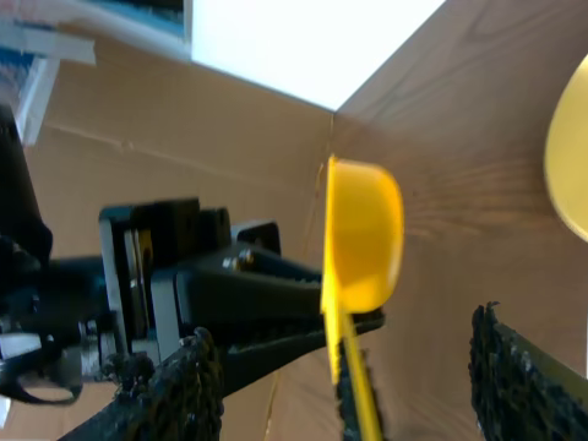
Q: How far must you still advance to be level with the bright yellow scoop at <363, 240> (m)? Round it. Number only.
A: 0.05
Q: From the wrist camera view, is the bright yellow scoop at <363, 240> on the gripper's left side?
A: no
